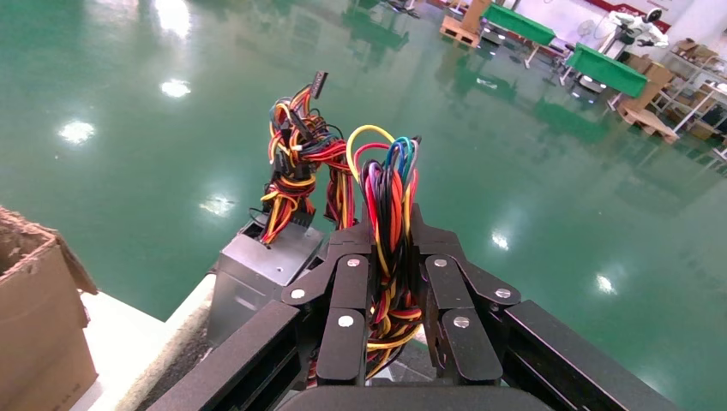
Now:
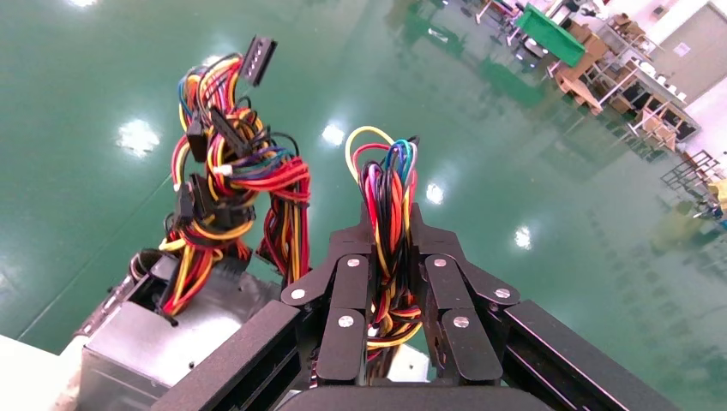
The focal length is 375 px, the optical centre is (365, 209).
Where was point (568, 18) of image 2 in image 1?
[624, 51]
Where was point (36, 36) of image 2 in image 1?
[155, 123]
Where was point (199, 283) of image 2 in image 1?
[284, 223]
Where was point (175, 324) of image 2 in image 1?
[269, 248]
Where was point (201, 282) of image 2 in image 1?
[285, 222]
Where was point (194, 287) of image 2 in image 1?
[281, 225]
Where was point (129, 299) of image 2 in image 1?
[243, 233]
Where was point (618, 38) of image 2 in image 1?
[686, 63]
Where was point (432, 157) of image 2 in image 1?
[494, 201]
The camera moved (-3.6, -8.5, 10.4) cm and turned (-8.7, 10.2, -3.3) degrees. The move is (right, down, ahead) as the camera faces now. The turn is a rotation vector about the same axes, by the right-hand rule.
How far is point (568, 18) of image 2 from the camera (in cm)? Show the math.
Match in image 1: (624, 51)
Lens distortion: small
With the camera's turn undone = (624, 51) rotated by (8.7, -10.2, 3.3) degrees = (559, 13)
Disparity in x = 559 − 568 = -9 px, too small to triangulate
Depth ≈ 460.9 cm
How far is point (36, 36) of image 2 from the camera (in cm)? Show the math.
Match in image 1: (155, 123)
Lens distortion: small
With the camera's turn undone = (155, 123) rotated by (8.7, -10.2, 3.3) degrees = (49, 27)
Disparity in x = 49 − 36 = 13 px
Pixels from centre = 49 − 365 = -316 px
Depth = (focal length × move right − pixels from centre × move ahead) ÷ disparity = (375 × (-3.6) − (-316) × 10.4) ÷ 13 = (-1350 − (-3286.4)) ÷ 13 = 1936.4 ÷ 13 = 149.0 cm
